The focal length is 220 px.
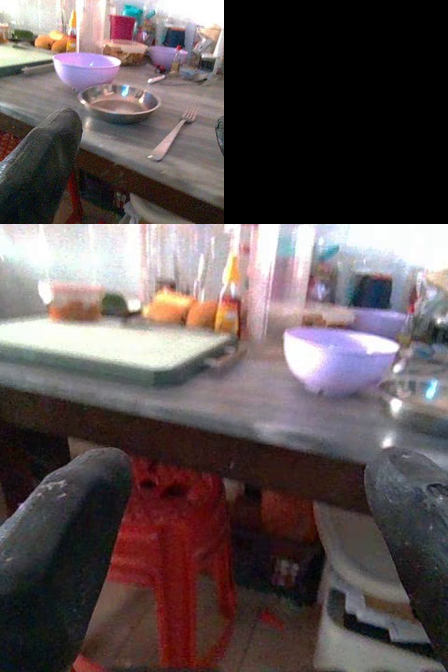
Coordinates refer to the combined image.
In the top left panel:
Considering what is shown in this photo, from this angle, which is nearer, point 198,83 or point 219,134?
point 219,134

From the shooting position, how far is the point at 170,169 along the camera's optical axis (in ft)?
0.857

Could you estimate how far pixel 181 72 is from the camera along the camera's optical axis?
27.11 inches

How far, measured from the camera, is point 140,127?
344 millimetres

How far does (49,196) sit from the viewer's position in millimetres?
72

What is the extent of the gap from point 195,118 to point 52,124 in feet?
1.157

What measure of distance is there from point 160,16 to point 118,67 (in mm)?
518

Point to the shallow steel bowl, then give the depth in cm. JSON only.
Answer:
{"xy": [120, 102], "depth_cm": 40.9}

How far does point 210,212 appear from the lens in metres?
0.229

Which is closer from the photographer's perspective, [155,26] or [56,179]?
[56,179]

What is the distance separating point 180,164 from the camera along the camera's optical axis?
0.884 ft

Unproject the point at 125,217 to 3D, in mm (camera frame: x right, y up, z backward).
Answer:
(46, -358, -731)

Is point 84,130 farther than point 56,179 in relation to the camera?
Yes

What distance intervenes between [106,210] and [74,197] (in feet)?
0.658

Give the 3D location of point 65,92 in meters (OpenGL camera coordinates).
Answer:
(-0.095, 0.040, -0.453)

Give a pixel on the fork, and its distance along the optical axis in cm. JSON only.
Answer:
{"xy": [173, 134], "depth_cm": 32.6}

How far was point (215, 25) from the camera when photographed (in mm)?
704

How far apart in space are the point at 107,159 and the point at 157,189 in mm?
76

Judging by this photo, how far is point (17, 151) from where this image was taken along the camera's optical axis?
0.068 meters
